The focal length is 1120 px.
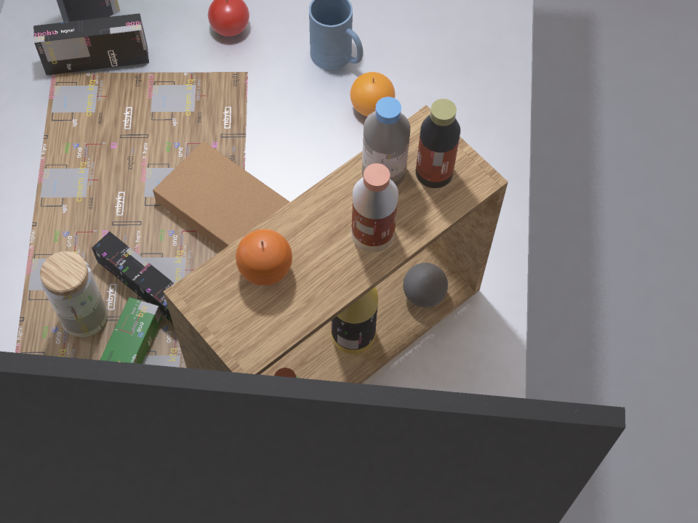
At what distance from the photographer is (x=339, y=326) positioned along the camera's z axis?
1.570 meters

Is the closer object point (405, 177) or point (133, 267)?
point (405, 177)

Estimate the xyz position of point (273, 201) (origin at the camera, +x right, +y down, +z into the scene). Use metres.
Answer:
(-0.116, -0.093, 1.727)

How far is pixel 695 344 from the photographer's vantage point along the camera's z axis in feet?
7.716

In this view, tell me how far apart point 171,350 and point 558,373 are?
3.187ft

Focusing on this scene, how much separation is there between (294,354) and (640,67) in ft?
4.726

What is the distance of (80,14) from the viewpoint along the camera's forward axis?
1888 millimetres

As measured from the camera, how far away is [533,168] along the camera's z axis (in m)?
2.551

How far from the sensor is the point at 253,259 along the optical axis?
130.2 centimetres

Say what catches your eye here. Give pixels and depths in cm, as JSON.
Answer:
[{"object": "jar", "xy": [73, 293], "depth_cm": 153.7}]

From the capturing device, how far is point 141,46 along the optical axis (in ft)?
6.071

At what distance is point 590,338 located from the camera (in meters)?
2.355

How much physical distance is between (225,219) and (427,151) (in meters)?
0.463

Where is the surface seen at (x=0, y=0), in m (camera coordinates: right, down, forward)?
(-0.860, -0.645, 2.758)

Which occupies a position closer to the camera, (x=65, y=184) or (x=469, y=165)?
(x=469, y=165)

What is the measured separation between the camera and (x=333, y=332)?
1614 mm

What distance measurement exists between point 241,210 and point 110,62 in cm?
38.0

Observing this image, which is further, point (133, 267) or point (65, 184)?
point (65, 184)
